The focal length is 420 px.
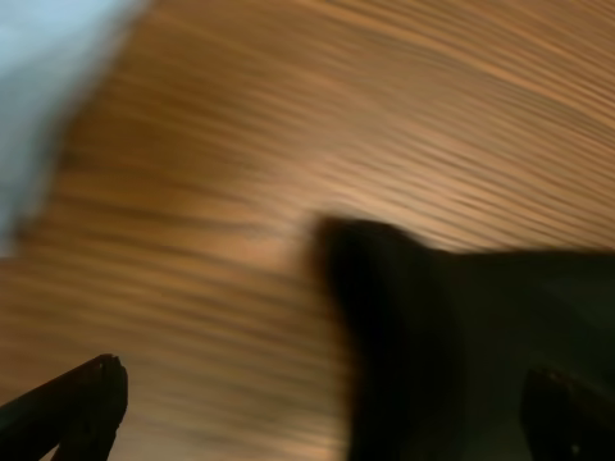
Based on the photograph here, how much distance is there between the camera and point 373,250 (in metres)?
0.16

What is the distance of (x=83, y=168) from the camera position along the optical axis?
146 mm

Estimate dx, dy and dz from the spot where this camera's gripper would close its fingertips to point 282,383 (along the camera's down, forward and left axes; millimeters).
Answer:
(25, 65, 13)

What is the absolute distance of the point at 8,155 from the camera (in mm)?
136

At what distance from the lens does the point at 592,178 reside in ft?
0.58

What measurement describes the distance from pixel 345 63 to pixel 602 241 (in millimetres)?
138

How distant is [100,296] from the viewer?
5.85 inches

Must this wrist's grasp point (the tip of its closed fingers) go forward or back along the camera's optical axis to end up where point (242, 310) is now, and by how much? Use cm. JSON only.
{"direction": "forward", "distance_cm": 6.2}

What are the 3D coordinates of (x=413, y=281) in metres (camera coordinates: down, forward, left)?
(0.020, 0.166, -0.043)

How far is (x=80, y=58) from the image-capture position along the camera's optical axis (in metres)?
0.14

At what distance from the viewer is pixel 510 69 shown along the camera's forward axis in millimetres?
167

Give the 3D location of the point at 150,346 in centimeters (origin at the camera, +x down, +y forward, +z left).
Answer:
(4.2, 15.2, 5.6)

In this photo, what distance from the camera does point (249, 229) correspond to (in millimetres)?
155

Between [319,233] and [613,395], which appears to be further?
[613,395]

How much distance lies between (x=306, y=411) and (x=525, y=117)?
15.0cm

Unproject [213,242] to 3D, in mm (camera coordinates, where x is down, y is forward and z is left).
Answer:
(4, 154, 34)

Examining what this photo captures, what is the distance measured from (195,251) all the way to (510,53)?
14.9cm

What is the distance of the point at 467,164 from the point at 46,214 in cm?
15.7

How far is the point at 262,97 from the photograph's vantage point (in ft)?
0.50

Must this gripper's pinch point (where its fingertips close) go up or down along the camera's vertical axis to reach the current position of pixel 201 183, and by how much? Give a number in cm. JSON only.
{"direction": "up", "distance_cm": 5.1}

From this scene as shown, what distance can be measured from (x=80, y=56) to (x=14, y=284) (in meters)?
0.08

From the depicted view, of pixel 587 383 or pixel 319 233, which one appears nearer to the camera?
pixel 319 233

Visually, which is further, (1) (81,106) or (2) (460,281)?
(2) (460,281)

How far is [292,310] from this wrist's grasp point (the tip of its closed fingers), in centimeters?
6.5

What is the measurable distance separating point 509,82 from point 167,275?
155 mm
